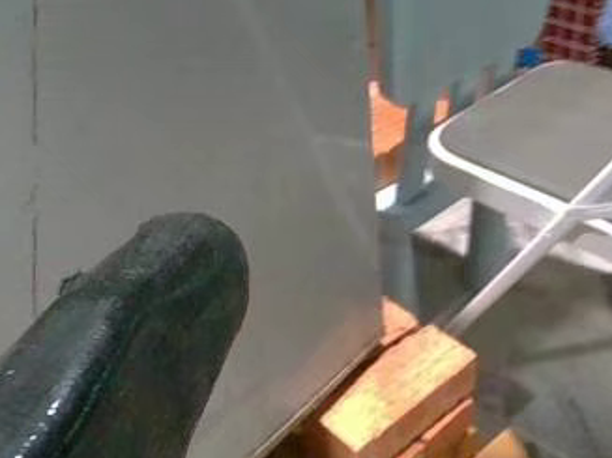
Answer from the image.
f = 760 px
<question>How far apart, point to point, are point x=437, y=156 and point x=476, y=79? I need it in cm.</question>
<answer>about 17.8 cm</answer>
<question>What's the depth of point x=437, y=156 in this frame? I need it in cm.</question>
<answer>about 89.8 cm</answer>
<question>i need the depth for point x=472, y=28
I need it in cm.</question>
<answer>about 94.0 cm</answer>
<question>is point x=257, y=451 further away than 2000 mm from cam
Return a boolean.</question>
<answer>false</answer>
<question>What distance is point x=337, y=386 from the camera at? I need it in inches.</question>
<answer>about 35.0 in</answer>
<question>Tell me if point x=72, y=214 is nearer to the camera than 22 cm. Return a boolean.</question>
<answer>false</answer>
